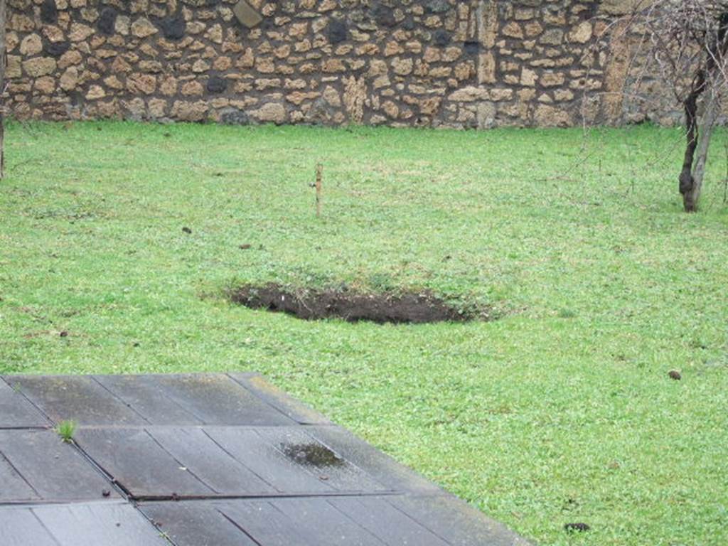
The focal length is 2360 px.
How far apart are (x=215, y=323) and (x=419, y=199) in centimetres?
709

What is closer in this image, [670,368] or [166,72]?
[670,368]

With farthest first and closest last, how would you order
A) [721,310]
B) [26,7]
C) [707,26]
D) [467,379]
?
[26,7] → [707,26] → [721,310] → [467,379]

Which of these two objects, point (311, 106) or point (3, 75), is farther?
point (311, 106)

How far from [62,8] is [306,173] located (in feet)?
16.1

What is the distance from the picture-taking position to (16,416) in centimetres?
839

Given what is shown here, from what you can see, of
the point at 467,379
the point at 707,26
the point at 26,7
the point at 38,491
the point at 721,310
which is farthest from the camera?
the point at 26,7

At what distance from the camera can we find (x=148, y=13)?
2454cm

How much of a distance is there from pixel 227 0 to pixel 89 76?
1.65 metres

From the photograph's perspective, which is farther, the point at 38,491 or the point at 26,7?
the point at 26,7

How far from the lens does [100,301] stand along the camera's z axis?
12.3 metres

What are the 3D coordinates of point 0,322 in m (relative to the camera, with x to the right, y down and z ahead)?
(-1.76, 0.24, 11.43)

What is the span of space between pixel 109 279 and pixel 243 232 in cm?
283

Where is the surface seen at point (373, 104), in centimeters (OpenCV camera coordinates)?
(10, -182, 2547)

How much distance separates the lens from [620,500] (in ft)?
26.0

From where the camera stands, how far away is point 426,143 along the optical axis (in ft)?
78.6

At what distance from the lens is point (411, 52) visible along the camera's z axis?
25416 mm

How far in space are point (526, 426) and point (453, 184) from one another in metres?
10.8

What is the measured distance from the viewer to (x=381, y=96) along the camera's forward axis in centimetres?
2549

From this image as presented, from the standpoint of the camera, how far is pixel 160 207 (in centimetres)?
1725

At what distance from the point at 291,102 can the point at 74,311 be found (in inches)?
535

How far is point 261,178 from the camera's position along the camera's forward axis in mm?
19784

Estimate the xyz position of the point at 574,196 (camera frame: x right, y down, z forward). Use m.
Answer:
(1.72, -0.63, 19.33)
